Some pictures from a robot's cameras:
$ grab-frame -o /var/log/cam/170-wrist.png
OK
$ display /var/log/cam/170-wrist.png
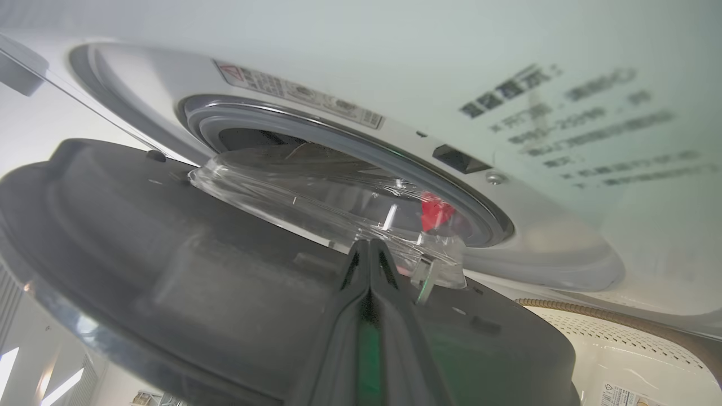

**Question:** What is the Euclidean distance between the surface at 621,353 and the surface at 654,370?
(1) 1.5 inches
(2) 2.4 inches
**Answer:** 1

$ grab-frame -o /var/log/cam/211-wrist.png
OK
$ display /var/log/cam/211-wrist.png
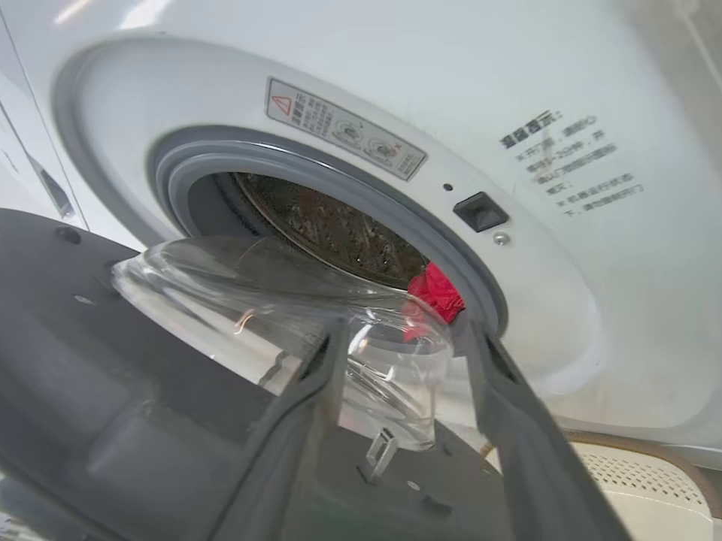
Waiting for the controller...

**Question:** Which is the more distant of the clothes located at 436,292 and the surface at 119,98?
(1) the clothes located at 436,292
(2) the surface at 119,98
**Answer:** 1

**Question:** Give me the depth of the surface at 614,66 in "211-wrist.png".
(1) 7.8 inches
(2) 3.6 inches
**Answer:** 2

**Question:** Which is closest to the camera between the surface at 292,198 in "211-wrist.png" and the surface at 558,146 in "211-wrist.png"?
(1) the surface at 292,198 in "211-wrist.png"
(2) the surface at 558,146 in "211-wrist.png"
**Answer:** 2

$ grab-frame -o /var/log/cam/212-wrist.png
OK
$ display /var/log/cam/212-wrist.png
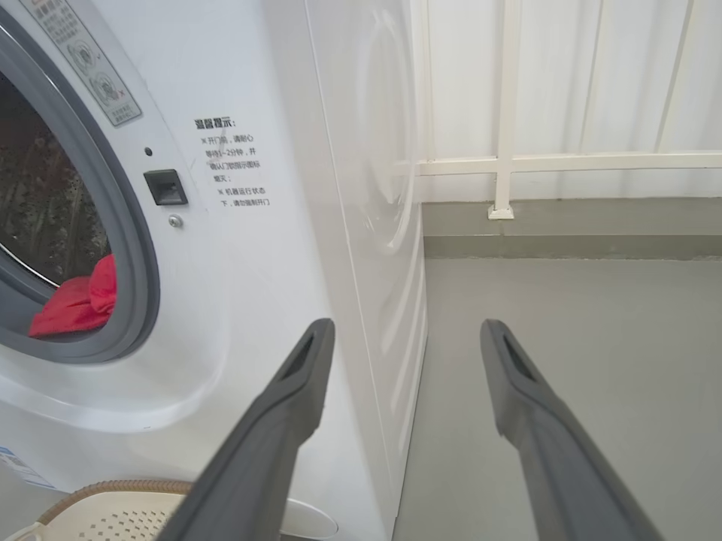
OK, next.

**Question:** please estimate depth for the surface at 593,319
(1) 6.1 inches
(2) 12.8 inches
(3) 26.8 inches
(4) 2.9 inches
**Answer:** 3

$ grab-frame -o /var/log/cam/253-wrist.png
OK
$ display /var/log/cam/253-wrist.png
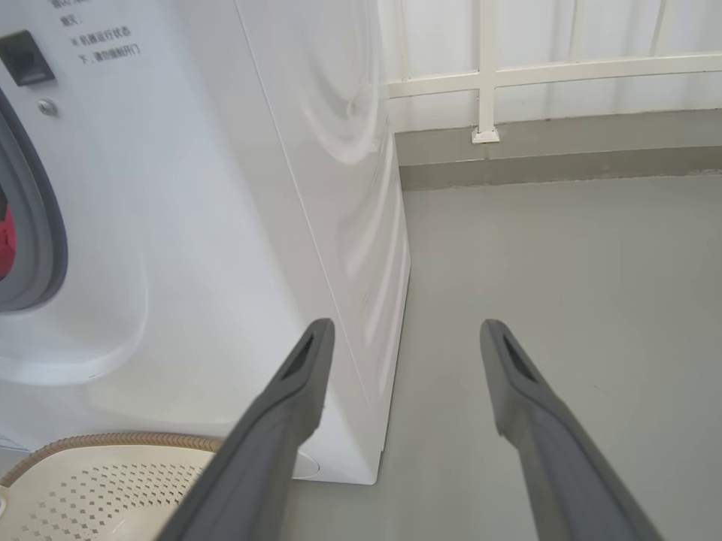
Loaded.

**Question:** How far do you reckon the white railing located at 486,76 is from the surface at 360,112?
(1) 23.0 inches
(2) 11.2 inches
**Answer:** 1

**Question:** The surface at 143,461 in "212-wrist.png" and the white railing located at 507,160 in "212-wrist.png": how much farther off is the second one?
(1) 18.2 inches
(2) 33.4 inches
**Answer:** 1

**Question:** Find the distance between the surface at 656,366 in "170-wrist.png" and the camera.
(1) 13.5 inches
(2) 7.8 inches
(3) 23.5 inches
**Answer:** 1

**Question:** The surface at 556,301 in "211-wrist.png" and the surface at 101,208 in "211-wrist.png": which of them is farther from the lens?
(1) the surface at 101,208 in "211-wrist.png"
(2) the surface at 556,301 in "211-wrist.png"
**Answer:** 1

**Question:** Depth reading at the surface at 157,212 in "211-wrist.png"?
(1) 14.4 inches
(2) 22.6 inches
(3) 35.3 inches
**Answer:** 1

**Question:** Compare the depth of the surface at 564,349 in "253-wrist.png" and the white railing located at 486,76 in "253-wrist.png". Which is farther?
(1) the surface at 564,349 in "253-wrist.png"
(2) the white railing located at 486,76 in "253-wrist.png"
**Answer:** 2

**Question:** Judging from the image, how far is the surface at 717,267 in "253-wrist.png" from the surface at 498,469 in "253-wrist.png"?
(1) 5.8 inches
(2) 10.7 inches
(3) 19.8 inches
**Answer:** 3

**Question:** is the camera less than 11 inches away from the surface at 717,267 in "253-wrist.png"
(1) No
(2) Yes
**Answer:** 1

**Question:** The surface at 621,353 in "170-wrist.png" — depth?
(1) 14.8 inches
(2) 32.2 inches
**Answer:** 1

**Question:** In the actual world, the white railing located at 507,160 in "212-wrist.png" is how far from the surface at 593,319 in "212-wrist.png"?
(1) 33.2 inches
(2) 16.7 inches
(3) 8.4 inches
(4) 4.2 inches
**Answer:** 2

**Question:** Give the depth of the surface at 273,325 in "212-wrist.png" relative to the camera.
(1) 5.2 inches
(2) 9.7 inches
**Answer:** 2

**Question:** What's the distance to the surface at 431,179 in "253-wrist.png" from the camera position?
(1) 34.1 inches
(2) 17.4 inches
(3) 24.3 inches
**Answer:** 1

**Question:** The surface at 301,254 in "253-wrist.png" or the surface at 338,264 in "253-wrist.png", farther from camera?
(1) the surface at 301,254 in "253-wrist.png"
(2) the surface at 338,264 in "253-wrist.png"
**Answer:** 2

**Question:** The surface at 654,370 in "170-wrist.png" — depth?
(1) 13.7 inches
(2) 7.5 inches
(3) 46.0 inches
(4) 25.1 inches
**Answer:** 1

